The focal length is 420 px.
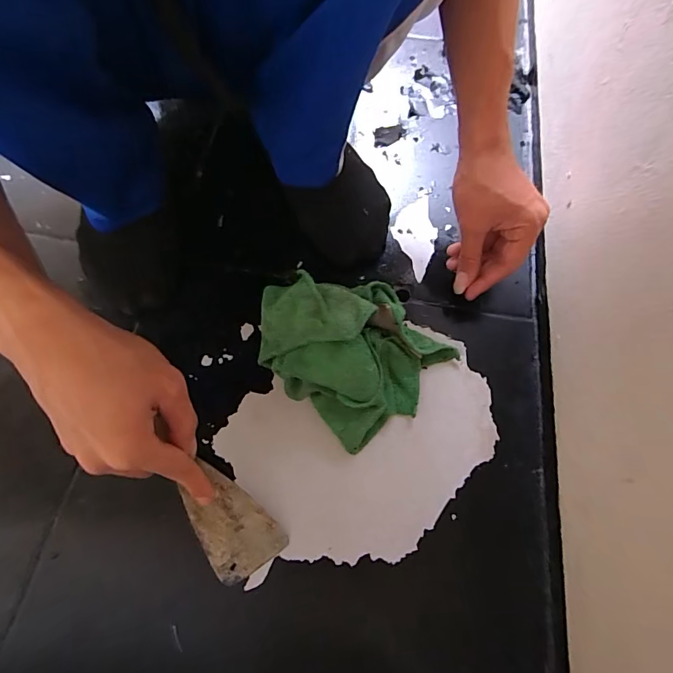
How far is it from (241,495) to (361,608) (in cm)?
12.9

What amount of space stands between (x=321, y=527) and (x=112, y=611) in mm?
183

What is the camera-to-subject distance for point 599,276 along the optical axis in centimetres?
32.3

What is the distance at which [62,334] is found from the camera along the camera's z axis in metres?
0.24

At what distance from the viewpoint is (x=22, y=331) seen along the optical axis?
238mm

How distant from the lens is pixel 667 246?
254mm

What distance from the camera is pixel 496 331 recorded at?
453 millimetres

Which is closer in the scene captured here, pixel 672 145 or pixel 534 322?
pixel 672 145

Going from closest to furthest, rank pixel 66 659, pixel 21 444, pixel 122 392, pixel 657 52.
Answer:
pixel 122 392 → pixel 657 52 → pixel 66 659 → pixel 21 444

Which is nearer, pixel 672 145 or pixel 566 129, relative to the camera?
pixel 672 145

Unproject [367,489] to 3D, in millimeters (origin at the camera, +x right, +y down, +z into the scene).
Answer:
(27, 135, 373)

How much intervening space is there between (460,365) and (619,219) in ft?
0.58

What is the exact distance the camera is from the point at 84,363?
24.4 centimetres

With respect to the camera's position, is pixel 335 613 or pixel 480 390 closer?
pixel 335 613

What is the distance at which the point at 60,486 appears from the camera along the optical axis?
1.235 ft

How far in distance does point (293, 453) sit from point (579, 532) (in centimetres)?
23.3

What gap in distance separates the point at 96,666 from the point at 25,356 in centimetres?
26.0

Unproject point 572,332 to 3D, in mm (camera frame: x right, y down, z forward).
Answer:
(199, -3, 356)

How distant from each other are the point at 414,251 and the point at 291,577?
0.34m

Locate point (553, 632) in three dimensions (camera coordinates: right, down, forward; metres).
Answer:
(0.166, 0.227, 0.325)

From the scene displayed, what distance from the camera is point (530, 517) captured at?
363 mm

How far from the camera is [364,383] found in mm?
363

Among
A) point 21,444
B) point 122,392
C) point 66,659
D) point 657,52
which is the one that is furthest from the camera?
point 21,444
